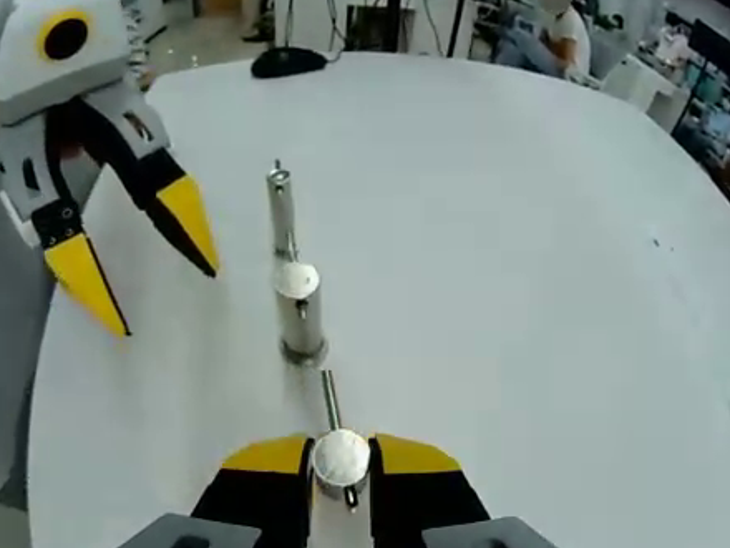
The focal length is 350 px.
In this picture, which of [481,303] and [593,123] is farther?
[593,123]

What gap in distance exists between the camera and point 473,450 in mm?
165

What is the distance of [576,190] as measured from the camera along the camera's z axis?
1.096 feet

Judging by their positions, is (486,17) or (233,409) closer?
(233,409)

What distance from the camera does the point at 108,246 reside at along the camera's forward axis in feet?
0.729

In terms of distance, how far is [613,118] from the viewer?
0.551 m

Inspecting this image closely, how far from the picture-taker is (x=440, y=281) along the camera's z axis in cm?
23.3

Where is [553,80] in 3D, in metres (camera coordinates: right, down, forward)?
(0.430, -0.429, 0.617)

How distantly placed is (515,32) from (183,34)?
12.603ft

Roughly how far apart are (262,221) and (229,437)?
0.155m

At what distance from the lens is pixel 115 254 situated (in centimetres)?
21.8

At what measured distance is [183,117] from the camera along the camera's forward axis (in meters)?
0.351

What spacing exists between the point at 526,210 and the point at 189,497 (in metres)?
0.331

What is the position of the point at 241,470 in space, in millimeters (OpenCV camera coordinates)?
(-32, 53, 79)

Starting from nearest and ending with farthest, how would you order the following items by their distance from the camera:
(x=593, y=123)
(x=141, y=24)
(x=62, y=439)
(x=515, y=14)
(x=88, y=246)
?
(x=88, y=246) < (x=62, y=439) < (x=593, y=123) < (x=515, y=14) < (x=141, y=24)

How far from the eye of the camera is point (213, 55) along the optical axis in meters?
2.535

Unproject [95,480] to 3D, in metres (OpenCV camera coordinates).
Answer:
(-0.144, 0.113, 0.124)

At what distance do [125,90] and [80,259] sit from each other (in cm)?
10.2

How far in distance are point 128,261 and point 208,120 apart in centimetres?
21.1

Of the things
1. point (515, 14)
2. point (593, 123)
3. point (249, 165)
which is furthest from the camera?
point (515, 14)

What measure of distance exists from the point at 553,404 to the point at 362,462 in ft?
0.471

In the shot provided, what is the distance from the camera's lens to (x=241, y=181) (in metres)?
0.277

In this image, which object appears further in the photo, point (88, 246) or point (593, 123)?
point (593, 123)
